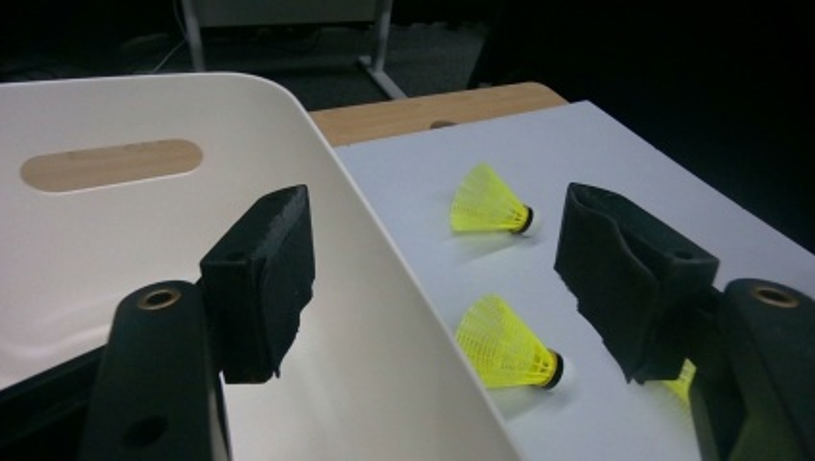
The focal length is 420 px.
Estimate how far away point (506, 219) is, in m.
0.371
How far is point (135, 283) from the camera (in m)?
0.270
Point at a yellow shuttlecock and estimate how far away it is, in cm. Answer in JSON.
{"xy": [510, 358], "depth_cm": 25.9}
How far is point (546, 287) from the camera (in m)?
0.358
